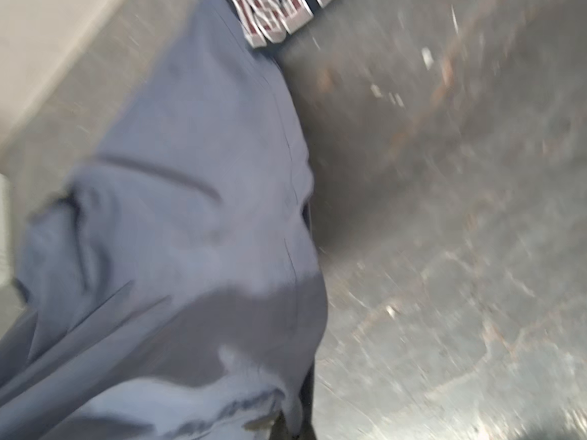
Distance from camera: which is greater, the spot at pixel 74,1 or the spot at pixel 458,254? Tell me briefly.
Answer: The spot at pixel 74,1 is deeper.
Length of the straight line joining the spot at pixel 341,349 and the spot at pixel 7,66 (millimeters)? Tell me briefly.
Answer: Somewhere around 685 mm.
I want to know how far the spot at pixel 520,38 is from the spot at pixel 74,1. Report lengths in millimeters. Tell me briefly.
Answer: They're about 609 mm apart.
